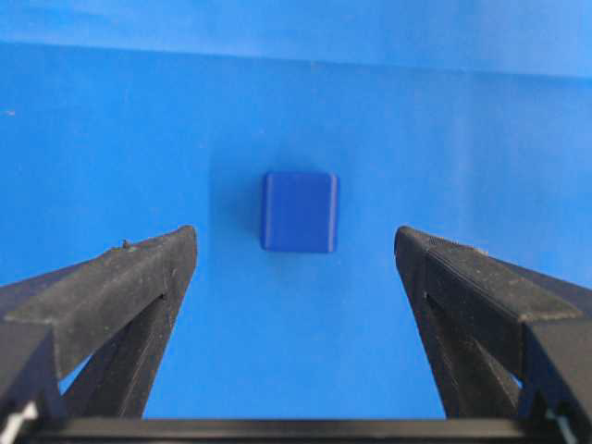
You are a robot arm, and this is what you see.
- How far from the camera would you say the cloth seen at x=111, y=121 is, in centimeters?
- 31.7 centimeters.
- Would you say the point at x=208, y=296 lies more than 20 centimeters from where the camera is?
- Yes.
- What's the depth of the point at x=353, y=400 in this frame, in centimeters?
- 33.3 centimeters.
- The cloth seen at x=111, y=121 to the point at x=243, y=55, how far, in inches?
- 3.1 inches.
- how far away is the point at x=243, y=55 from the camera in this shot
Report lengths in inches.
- 12.5 inches.
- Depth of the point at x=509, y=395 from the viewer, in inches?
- 4.7 inches.
